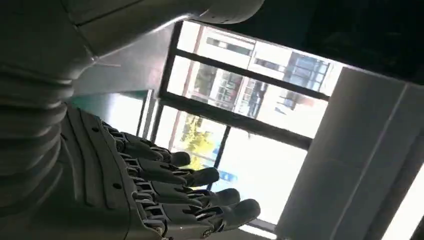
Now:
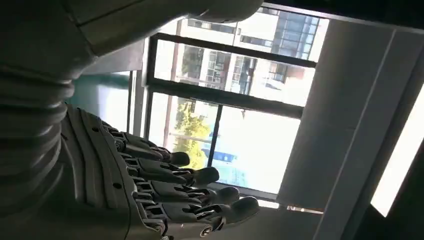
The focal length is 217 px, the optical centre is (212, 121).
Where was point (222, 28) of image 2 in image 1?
[238, 48]
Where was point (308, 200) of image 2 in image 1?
[309, 235]
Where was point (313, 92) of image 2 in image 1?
[322, 124]
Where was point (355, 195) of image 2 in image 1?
[358, 235]
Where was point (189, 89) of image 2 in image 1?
[199, 106]
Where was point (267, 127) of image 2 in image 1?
[273, 152]
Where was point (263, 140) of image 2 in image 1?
[267, 165]
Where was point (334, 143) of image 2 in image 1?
[340, 178]
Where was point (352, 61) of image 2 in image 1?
[365, 97]
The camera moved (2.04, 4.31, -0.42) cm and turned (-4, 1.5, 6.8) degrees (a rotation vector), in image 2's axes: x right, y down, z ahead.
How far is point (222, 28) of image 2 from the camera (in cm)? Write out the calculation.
Match in image 1: (238, 48)
Lens distortion: small
With the camera's turn undone = (238, 48) rotated by (4, -1.5, -6.8) degrees = (223, 29)
Disparity in x = 223 - 222 = 1 px, too small to triangulate
Depth by eye ≈ 267.8 cm
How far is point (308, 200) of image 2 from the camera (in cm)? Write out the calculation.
Match in image 1: (309, 235)
Lens distortion: small
With the camera's turn undone = (309, 235) rotated by (4, -1.5, -6.8) degrees = (311, 204)
Disparity in y = 204 - 200 = 4 px, too small to triangulate
Depth by eye ≈ 279.6 cm
